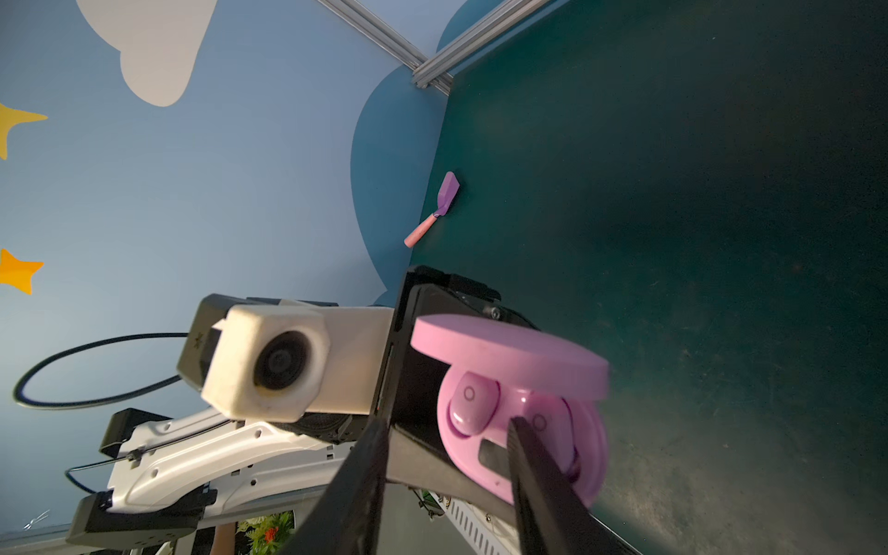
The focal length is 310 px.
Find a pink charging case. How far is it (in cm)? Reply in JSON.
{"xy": [464, 457], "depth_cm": 10.0}
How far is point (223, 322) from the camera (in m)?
0.105
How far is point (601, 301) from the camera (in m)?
0.397
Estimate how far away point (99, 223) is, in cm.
50.4
